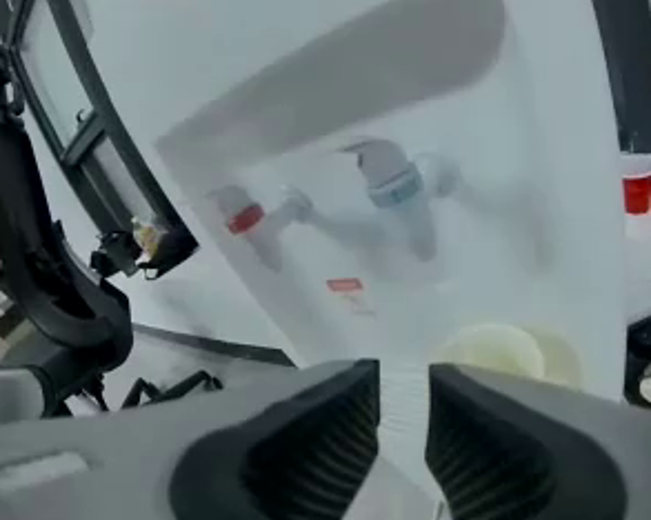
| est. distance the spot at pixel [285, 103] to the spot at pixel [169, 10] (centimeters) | 8 |
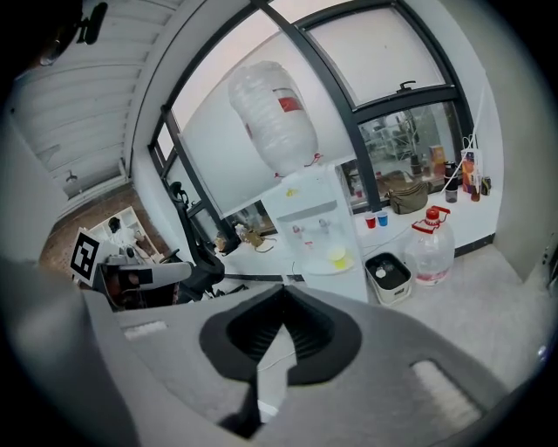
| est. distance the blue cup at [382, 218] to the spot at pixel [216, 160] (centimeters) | 158 |
